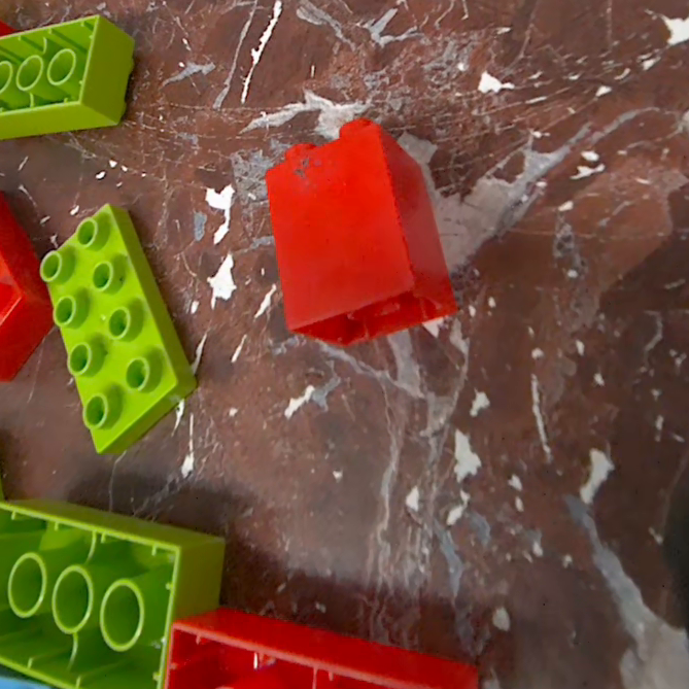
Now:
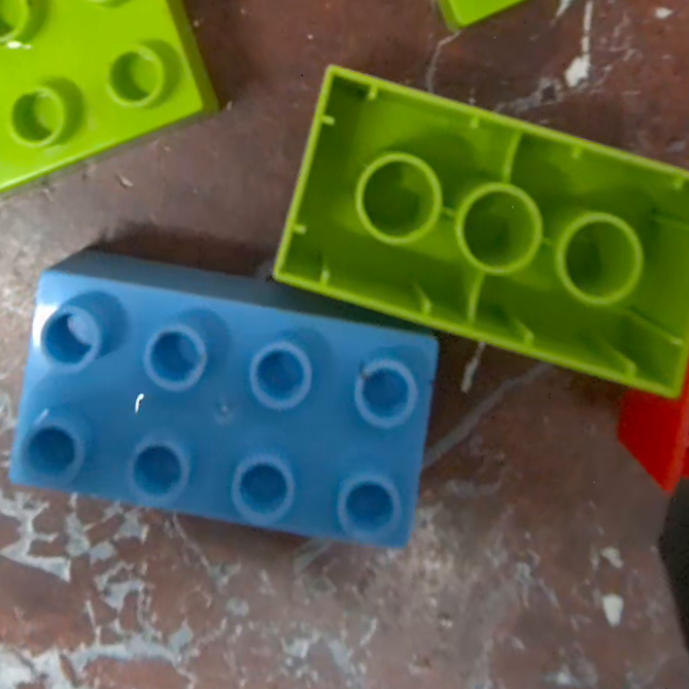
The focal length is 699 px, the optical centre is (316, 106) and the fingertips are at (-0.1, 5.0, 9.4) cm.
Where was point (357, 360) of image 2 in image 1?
out of view
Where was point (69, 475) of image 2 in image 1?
out of view
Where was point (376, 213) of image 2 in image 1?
[17, 596]
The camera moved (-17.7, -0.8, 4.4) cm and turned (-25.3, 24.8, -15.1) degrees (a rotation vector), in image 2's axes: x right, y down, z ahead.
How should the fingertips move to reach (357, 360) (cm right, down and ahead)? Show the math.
In image 1: out of view, so can't triangulate
Depth by eye ≈ 10.8 cm
Right of the camera ≈ 0.7 cm
Down from the camera ≈ 3.7 cm
Offset = (right, down, depth) - fingertips = (0.7, 3.7, 10.8) - (-0.1, 5.0, 9.4) = (0.8, -1.3, 1.4) cm
Between the fingers? no
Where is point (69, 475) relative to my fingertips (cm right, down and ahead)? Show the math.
In image 1: out of view, so can't triangulate
Depth by eye ≈ 10.3 cm
Right of the camera ≈ -3.6 cm
Down from the camera ≈ 5.1 cm
Offset = (right, down, depth) - fingertips = (-3.6, 5.1, 10.3) - (-0.1, 5.0, 9.4) = (-3.5, 0.1, 0.9) cm
Between the fingers? maybe
